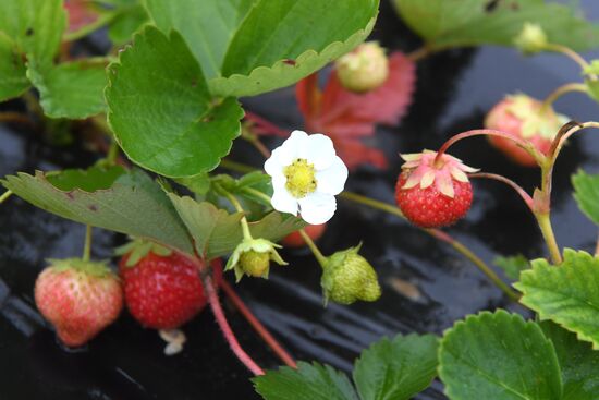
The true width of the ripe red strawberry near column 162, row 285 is 0.02 m.
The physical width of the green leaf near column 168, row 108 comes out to 0.03 m.
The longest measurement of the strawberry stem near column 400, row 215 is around 0.08 m.
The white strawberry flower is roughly 0.02 m across.
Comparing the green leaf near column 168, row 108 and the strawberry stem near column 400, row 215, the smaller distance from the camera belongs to the green leaf.
